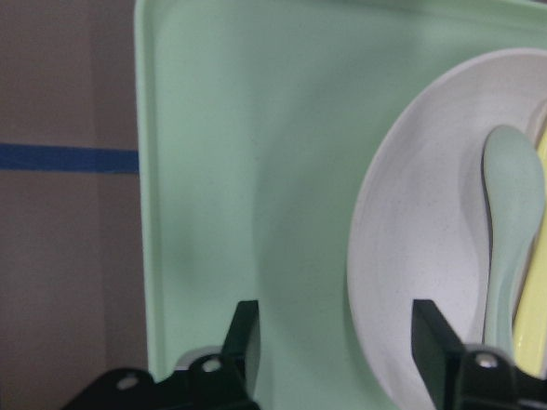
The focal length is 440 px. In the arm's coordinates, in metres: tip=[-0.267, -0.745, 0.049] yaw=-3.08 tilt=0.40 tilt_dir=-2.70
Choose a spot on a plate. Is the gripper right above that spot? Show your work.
Plate: at (420, 232)
Where the gripper would land: (301, 303)
Offset right in the picture ≈ 0.061 m
Offset up in the picture ≈ 0.029 m
Picture right, in the arm's axes = (cos(yaw), sin(yaw)) = (cos(-3.08), sin(-3.08)) = (-0.998, -0.062)
Picture up, in the arm's axes = (-sin(yaw), cos(yaw)) = (0.062, -0.998)
Move = offset right × picture right + offset up × picture up = 0.061 × (-0.998, -0.062) + 0.029 × (0.062, -0.998) = (-0.059, -0.033) m
New position = tip + move = (-0.267, -0.745) + (-0.059, -0.033) = (-0.326, -0.778) m
Distance to move = √((-0.059)² + (-0.033)²) = 0.068 m
Lined up (within 0.02 m)? 0.068 ≥ 0.02, so no
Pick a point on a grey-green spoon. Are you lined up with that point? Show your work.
Grey-green spoon: at (513, 172)
Where the gripper would land: (301, 303)
Offset right in the picture ≈ 0.107 m
Offset up in the picture ≈ 0.059 m
Picture right, in the arm's axes = (cos(yaw), sin(yaw)) = (cos(-3.08), sin(-3.08)) = (-0.998, -0.062)
Picture up, in the arm's axes = (-sin(yaw), cos(yaw)) = (0.062, -0.998)
Move = offset right × picture right + offset up × picture up = 0.107 × (-0.998, -0.062) + 0.059 × (0.062, -0.998) = (-0.103, -0.066) m
New position = tip + move = (-0.267, -0.745) + (-0.103, -0.066) = (-0.370, -0.811) m
Distance to move = √((-0.103)² + (-0.066)²) = 0.122 m
Lined up (within 0.02 m)? 0.122 ≥ 0.02, so no
